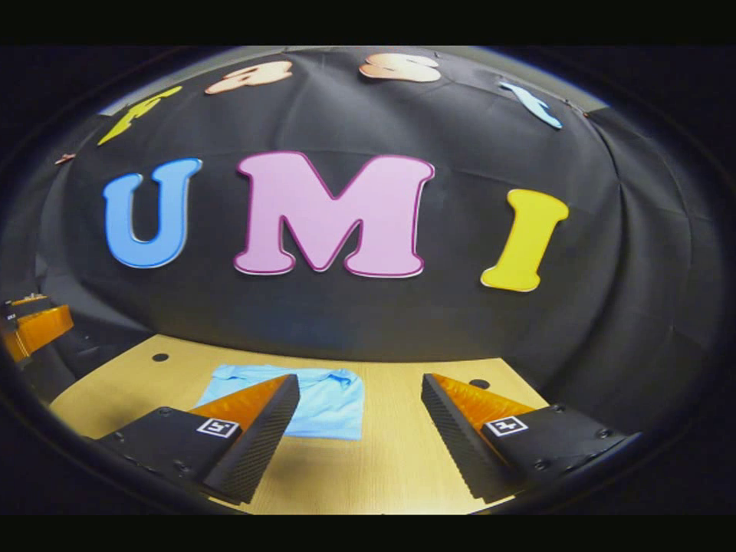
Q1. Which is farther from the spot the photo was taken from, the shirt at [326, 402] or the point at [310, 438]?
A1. shirt at [326, 402]

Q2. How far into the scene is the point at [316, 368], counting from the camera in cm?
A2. 56.8

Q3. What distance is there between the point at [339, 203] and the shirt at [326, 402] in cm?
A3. 46.0

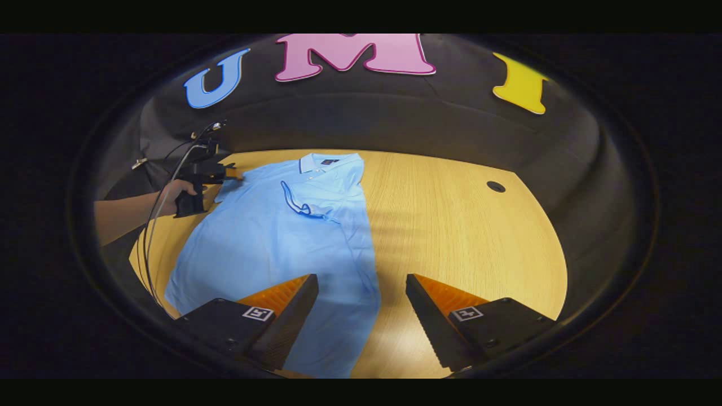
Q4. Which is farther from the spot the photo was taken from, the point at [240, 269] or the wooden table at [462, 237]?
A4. wooden table at [462, 237]

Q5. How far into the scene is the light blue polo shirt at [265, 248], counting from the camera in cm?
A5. 25.2

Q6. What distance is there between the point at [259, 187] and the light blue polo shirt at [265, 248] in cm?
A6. 21.2

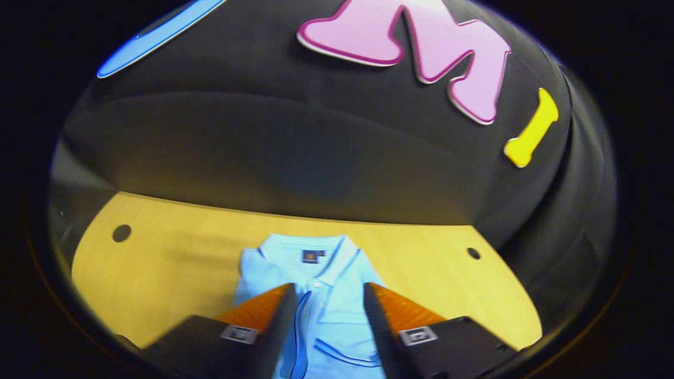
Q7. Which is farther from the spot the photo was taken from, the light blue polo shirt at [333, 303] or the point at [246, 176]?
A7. point at [246, 176]

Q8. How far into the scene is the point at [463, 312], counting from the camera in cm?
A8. 21.3

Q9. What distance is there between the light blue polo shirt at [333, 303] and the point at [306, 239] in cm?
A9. 13.5

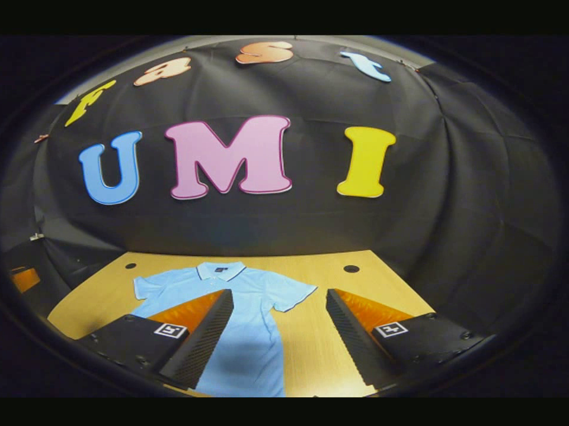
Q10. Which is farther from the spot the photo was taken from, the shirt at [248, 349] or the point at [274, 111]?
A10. point at [274, 111]

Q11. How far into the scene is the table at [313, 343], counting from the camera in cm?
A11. 27.7

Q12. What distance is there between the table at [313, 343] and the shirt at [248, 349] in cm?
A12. 14.2

